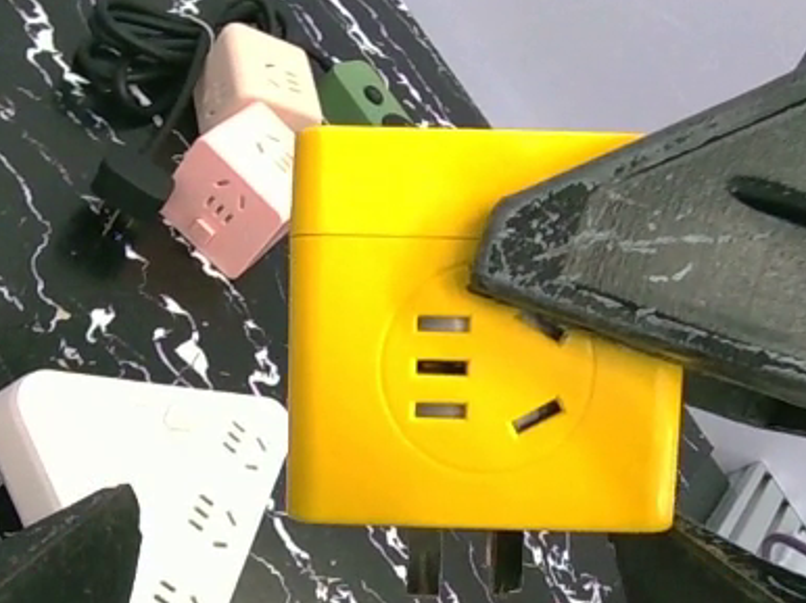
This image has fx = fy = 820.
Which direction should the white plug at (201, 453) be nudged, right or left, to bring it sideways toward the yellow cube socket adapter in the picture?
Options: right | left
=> right
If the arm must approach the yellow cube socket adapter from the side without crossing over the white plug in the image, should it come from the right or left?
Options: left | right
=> right
